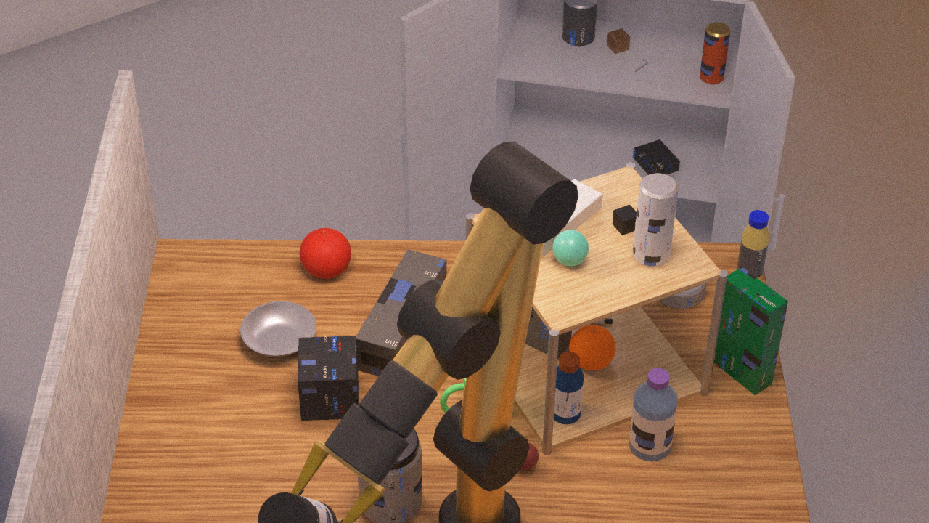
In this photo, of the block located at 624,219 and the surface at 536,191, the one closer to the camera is the surface at 536,191.
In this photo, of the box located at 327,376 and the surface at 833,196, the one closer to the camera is the box located at 327,376.
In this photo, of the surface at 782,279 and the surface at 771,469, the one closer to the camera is the surface at 771,469.
